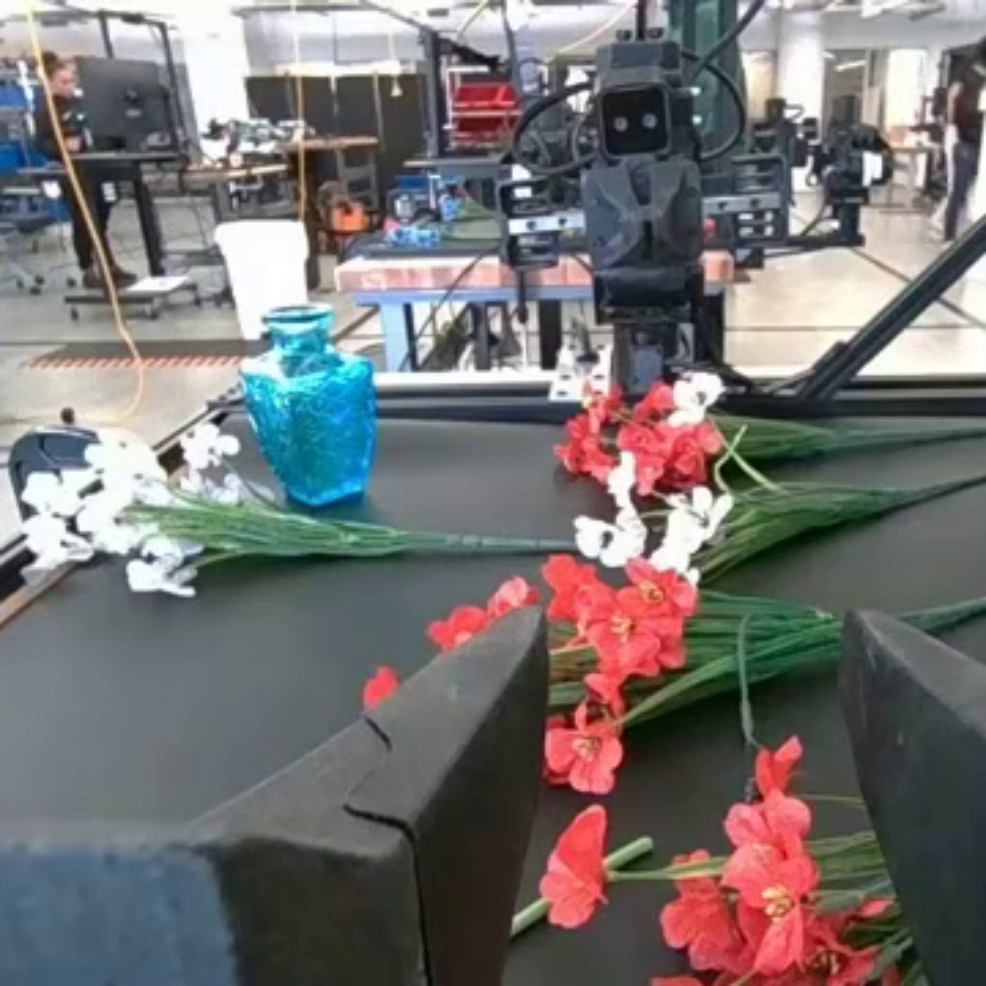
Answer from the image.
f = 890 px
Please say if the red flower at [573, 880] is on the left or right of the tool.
Left
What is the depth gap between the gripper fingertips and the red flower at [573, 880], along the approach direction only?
0.104 m
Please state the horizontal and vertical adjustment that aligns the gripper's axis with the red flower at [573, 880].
Left 0.025 m, down 0.132 m
